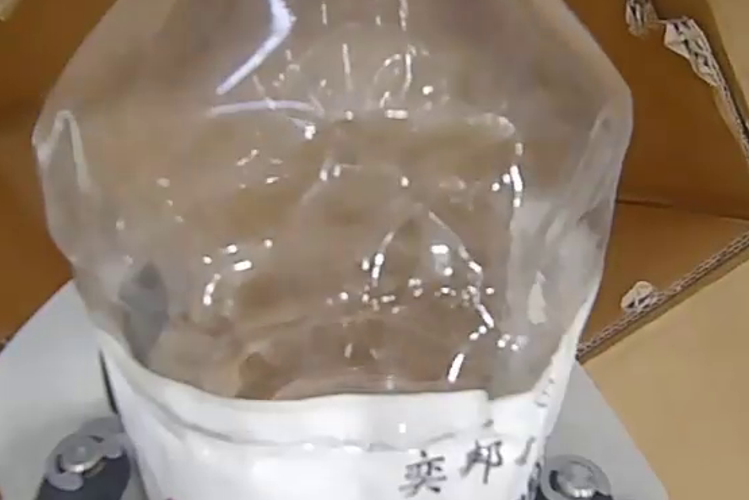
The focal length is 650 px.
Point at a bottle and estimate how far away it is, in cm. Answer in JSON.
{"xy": [331, 162], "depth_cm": 6.8}
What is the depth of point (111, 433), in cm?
10.0
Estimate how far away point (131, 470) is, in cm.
9.7
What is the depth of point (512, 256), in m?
0.071
